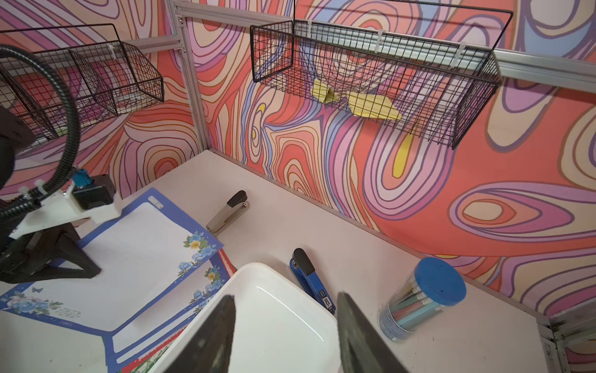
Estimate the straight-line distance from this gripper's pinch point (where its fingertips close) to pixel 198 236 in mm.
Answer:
297

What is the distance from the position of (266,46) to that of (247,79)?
15.0cm

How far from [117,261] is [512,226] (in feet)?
2.552

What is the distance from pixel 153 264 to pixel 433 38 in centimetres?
61.3

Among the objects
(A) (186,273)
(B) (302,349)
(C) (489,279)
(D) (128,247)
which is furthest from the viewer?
(C) (489,279)

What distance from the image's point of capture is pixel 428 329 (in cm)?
46.1

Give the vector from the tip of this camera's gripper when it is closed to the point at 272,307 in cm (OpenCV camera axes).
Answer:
(-3.6, 20.5, 37.8)

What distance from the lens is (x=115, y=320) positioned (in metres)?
0.367

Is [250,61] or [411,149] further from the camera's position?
[250,61]

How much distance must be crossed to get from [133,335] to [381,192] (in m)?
0.669

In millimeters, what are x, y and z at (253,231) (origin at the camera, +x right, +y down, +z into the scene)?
(-103, 126, 620)

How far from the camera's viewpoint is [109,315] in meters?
0.357

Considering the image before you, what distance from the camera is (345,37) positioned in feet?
1.379

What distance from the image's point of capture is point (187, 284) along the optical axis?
1.633 feet

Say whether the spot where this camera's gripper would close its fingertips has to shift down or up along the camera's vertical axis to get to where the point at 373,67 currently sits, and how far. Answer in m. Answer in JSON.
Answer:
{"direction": "up", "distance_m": 0.289}

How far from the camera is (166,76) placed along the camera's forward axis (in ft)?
2.315

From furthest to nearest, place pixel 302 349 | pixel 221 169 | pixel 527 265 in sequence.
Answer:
1. pixel 221 169
2. pixel 527 265
3. pixel 302 349

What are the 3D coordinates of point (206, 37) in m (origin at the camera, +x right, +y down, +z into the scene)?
(-0.256, -0.439, 0.658)

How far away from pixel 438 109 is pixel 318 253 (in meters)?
0.420

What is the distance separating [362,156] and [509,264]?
1.408ft

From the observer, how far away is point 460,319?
1.574ft

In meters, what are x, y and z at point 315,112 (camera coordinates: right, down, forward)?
(0.080, -0.198, 0.603)

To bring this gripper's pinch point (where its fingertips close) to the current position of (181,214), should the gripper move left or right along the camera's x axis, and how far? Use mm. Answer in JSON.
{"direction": "left", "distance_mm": 165}

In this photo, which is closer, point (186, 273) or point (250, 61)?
point (186, 273)

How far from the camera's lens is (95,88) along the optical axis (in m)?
0.555

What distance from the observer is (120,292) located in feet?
1.129

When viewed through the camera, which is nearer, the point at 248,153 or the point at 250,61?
the point at 250,61
